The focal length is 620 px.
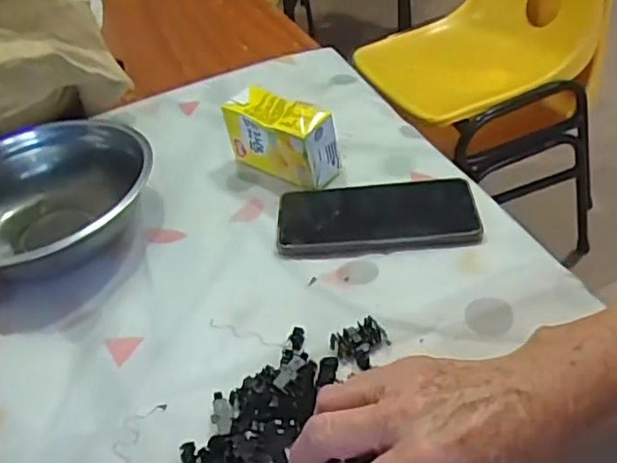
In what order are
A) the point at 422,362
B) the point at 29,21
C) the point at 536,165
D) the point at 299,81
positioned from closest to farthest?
the point at 422,362 < the point at 29,21 < the point at 299,81 < the point at 536,165

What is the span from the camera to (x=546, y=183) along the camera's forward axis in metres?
1.10

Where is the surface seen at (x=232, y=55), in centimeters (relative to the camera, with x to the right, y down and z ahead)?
(-10.5, -24.3, 84.7)

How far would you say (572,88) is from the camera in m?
1.00

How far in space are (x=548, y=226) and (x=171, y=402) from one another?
95.5 centimetres

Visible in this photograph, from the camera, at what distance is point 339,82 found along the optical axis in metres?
0.70

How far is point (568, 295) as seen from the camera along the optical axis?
431mm

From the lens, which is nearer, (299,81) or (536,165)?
(299,81)

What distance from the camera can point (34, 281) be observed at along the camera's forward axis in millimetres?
509

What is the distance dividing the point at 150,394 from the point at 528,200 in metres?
0.87

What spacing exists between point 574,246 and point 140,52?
35.21 inches

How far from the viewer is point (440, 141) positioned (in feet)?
3.26

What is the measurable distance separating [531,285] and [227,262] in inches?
9.04

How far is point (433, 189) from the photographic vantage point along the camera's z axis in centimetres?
53.5

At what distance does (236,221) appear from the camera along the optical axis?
53.8 cm

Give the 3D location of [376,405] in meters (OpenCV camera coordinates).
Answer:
(0.035, 0.088, 0.316)

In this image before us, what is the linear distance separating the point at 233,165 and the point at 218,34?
0.36m

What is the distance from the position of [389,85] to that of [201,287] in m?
0.83

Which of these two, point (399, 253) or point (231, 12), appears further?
point (231, 12)

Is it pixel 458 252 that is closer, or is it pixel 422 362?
pixel 422 362

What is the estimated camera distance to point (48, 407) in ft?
1.33

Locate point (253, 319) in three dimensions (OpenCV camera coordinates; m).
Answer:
(-0.040, 0.064, 0.453)

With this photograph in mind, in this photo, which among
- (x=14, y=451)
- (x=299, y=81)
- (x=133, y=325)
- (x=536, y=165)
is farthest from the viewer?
(x=536, y=165)
